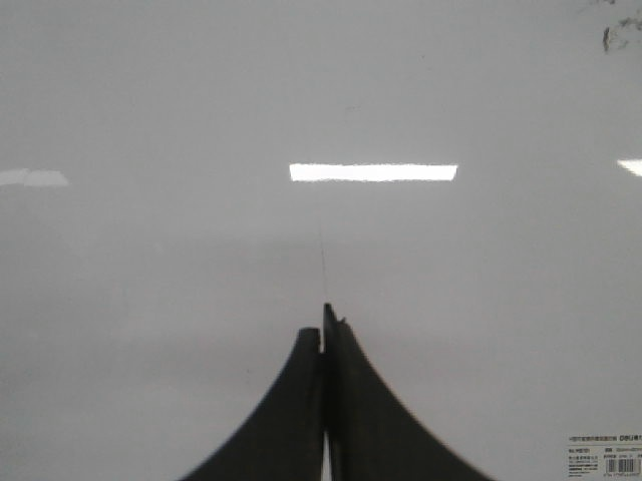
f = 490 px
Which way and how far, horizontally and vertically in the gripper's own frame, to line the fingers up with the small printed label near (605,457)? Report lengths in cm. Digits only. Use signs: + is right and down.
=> [17.6, 17.2]
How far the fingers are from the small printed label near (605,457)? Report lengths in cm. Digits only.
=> 28.6
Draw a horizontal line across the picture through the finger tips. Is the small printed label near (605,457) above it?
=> no
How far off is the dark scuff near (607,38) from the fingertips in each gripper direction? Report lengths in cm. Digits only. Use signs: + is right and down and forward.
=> [17.2, -7.3, 22.9]
